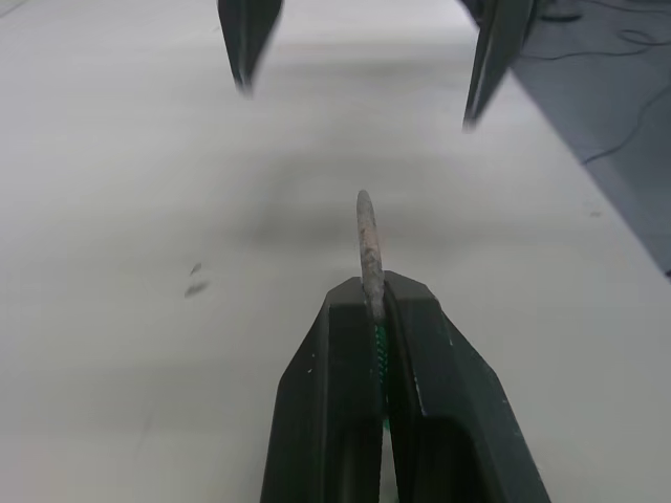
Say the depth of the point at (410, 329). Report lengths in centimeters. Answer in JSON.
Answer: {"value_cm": 6.9}
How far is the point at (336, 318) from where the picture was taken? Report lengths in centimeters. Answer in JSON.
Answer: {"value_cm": 7.2}
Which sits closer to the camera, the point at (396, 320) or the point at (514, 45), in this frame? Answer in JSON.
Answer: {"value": "point at (396, 320)"}
